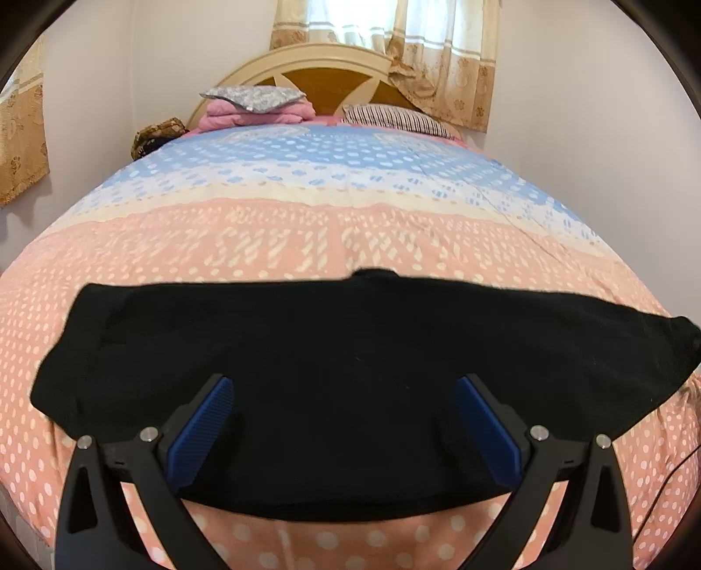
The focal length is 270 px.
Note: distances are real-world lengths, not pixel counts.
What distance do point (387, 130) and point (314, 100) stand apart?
1.981ft

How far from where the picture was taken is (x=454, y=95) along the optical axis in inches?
49.22

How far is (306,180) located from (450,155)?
2.153 feet

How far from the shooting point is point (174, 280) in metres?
0.22

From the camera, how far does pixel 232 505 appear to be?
9.3 cm

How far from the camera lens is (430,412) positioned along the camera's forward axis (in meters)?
0.13

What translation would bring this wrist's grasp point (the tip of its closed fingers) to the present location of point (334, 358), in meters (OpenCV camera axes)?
(-0.004, 0.000, 0.030)

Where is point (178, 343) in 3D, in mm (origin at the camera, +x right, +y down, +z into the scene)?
(-109, 29, 155)

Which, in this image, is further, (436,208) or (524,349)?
(436,208)

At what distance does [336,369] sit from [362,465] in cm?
5.9

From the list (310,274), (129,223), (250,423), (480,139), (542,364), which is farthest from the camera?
(480,139)

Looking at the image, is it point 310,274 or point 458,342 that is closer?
point 458,342

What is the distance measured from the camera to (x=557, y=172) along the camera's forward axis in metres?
1.26

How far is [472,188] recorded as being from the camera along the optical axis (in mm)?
504

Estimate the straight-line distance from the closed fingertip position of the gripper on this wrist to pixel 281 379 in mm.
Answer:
40

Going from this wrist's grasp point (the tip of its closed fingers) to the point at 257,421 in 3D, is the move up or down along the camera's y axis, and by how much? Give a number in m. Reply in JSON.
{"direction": "down", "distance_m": 0.028}

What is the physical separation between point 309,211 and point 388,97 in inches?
59.87

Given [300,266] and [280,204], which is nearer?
[300,266]

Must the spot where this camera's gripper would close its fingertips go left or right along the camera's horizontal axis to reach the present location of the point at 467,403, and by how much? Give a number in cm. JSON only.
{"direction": "right", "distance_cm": 4.9}

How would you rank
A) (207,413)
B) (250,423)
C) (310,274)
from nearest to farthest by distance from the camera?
(207,413) → (250,423) → (310,274)

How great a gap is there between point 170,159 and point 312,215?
0.62 metres

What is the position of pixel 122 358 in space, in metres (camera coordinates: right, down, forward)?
(-0.152, 0.040, 0.138)

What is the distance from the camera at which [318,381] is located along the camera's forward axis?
0.15 m

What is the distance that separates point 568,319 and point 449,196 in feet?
1.07

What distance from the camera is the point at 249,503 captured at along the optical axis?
0.09 meters

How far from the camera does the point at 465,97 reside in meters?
1.26

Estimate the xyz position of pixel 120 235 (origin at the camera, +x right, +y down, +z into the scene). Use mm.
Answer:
(-312, -91, 277)
